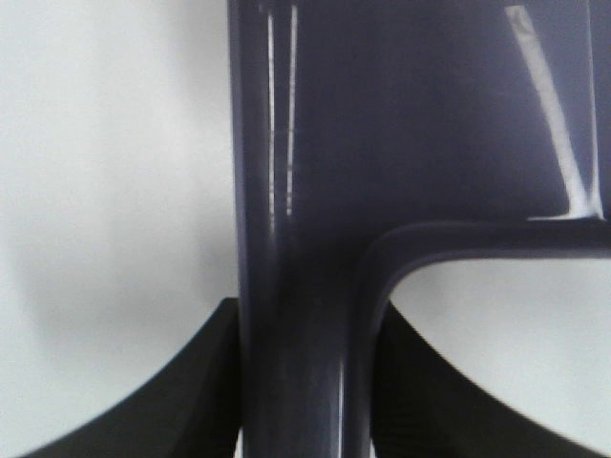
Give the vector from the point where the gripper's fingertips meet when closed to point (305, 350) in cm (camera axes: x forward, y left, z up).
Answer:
(1.9, 0.0, -1.0)

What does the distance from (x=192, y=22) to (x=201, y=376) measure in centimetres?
9.4

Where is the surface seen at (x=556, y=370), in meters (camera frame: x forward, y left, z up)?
(0.154, -0.082, -0.053)

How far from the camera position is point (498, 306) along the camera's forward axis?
0.15 m

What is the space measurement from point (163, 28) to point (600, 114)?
0.12 metres

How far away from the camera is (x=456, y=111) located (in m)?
0.13

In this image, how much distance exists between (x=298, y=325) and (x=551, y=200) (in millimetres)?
83

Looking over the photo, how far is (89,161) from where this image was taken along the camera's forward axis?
139mm

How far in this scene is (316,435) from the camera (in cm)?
13.9

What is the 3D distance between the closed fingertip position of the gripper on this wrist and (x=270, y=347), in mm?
21

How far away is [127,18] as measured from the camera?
13.0 cm

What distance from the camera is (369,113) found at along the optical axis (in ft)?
0.44

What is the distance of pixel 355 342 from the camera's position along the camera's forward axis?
0.14 meters

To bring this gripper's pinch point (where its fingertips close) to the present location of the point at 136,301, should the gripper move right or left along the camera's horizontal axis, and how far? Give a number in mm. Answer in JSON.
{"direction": "left", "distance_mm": 53}

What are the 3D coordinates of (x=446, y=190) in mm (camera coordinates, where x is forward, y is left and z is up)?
(138, -42, 5)

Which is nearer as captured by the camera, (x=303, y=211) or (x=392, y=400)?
(x=392, y=400)

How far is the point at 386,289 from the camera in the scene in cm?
14.1

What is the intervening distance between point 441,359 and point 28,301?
12.8 centimetres

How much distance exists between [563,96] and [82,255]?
0.15m

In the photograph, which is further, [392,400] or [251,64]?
[251,64]

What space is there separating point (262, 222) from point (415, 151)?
0.161 feet

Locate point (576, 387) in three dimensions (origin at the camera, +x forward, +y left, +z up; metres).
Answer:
(0.155, -0.089, -0.059)

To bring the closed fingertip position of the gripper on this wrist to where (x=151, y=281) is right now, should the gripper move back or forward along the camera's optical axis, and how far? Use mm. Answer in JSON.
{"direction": "forward", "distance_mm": 27}

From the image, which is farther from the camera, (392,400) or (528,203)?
(528,203)

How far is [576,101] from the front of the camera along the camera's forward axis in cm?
13.4
